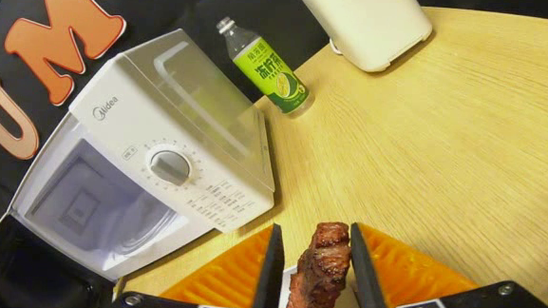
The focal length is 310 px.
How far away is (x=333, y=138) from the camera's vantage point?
0.384 m

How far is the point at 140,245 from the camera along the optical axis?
1.428ft

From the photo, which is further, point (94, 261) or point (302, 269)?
point (94, 261)

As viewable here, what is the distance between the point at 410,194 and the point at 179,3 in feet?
2.148

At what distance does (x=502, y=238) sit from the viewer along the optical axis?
0.152 m

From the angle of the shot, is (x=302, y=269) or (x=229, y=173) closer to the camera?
(x=302, y=269)

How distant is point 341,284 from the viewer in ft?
0.421

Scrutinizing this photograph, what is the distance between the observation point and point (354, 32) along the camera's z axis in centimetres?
34.9

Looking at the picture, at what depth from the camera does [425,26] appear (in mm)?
338

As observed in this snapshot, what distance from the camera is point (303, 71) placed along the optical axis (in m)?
0.654

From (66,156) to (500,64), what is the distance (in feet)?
1.625

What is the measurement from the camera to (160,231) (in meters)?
0.430

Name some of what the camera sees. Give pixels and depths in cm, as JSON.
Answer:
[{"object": "microwave", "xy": [154, 163], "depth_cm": 27.4}, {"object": "meat", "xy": [316, 296], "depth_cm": 13.0}]

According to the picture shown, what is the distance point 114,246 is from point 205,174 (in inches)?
11.74

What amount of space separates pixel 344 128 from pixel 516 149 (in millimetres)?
227

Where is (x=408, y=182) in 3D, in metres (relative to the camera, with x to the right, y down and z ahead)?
(0.117, 0.032, 0.249)

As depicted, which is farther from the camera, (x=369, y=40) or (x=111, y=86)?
(x=369, y=40)

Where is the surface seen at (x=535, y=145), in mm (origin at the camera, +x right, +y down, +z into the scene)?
(196, 6, 170)
